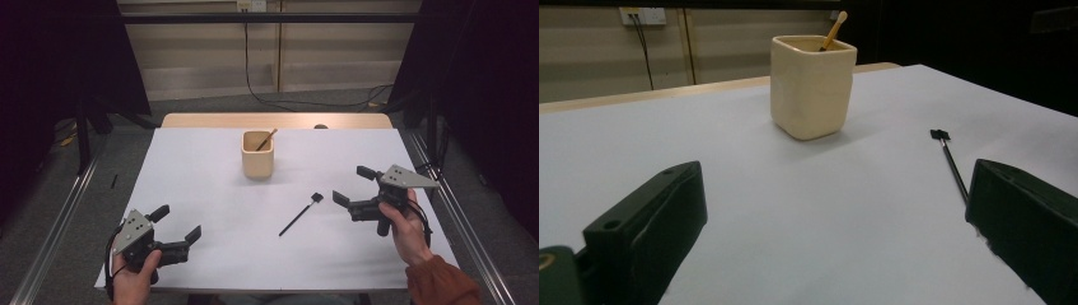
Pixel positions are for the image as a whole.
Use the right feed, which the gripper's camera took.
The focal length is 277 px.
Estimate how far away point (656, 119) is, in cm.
36.1
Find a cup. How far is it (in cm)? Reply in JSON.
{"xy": [812, 85], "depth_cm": 30.0}
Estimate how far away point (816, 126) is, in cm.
33.6
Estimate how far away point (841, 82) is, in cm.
32.2
